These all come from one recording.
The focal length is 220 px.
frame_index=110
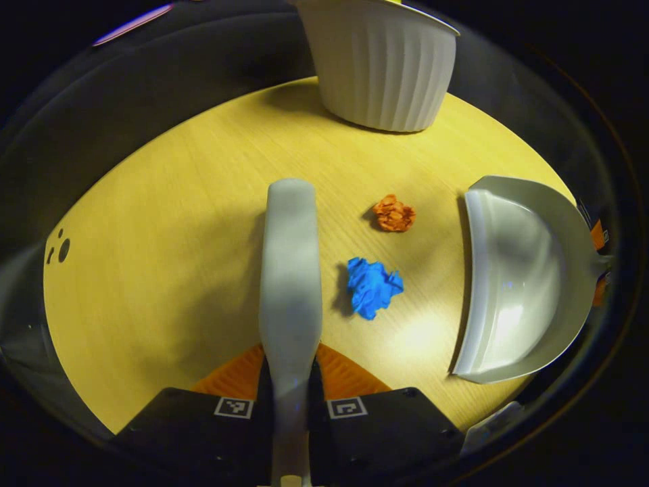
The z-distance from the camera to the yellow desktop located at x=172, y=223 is 20.6 centimetres.
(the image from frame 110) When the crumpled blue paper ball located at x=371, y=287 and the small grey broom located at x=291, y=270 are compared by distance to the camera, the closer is the small grey broom.
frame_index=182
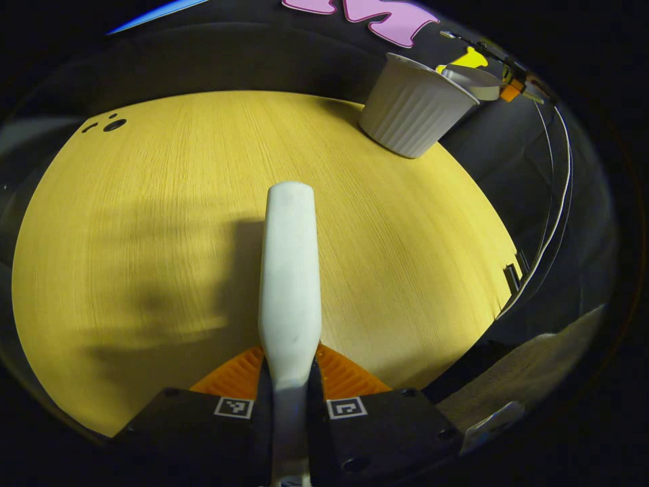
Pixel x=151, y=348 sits 11.6 centimetres from the camera.
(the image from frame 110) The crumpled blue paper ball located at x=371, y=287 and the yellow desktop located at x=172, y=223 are 22.8 centimetres apart.
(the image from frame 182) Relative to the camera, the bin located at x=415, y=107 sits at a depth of 28.2 centimetres.
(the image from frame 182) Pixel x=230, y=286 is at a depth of 17.1 centimetres.
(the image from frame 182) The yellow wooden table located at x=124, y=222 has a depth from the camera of 15.0 centimetres.
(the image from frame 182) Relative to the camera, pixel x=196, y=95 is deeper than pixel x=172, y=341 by 16.3 centimetres.
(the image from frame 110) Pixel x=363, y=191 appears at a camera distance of 22.5 centimetres.
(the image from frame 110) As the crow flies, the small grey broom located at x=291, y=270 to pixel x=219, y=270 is 11.3 centimetres.
